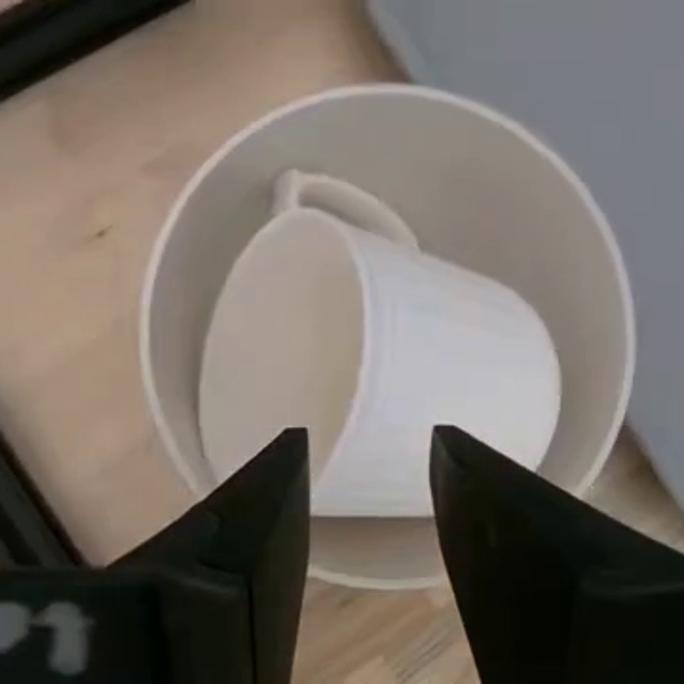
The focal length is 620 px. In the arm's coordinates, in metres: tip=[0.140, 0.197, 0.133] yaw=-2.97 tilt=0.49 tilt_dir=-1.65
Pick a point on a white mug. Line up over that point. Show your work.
White mug: at (386, 388)
Spot straight below the gripper: (341, 447)
Offset right in the picture ≈ 0.012 m
Offset up in the picture ≈ 0.014 m
Picture right, in the arm's axes = (cos(yaw), sin(yaw)) = (cos(-2.97), sin(-2.97)) = (-0.985, -0.171)
Picture up, in the arm's axes = (-sin(yaw), cos(yaw)) = (0.171, -0.985)
Move = offset right · picture right + offset up · picture up = 0.012 · (-0.985, -0.171) + 0.014 · (0.171, -0.985) = (-0.009, -0.016) m
New position = tip + move = (0.140, 0.197) + (-0.009, -0.016) = (0.131, 0.181) m
Distance to move = √((-0.009)² + (-0.016)²) = 0.018 m
Already lined up (within 0.02 m)? 0.018 < 0.02, so yes
